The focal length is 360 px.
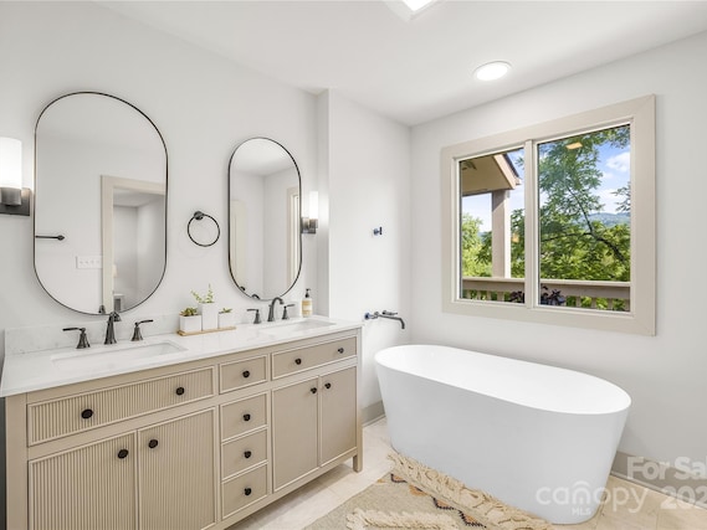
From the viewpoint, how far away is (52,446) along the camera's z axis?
1.27 m

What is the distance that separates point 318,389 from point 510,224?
205 cm

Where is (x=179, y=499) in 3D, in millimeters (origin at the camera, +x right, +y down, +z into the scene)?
(-750, 1014, 1557)

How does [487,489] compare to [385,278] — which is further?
[385,278]

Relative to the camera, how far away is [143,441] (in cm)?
147

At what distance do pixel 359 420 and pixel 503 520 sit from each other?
939 millimetres

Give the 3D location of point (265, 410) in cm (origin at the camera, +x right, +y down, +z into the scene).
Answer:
(-45, 75, 185)

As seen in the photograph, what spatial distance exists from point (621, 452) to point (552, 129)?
2.24m

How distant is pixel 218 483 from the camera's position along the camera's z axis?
5.47 ft

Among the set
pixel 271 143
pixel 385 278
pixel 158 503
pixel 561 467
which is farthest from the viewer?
pixel 385 278

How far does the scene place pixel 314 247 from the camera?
2.82 metres

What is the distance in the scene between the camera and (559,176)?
8.82 ft

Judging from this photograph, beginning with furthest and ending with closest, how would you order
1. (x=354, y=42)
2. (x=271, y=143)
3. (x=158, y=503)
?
(x=271, y=143) > (x=354, y=42) > (x=158, y=503)

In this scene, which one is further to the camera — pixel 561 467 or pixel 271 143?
pixel 271 143

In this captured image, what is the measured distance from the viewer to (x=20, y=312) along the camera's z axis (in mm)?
1650

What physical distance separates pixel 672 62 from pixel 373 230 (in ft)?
7.18

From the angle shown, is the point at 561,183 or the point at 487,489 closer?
the point at 487,489

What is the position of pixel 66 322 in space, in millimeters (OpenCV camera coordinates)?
(-1392, 277, 1756)

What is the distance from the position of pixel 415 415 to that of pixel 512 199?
6.14ft

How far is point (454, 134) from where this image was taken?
315 cm

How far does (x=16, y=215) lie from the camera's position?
1625 mm

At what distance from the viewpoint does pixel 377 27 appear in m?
2.01

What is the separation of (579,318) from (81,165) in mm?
3125
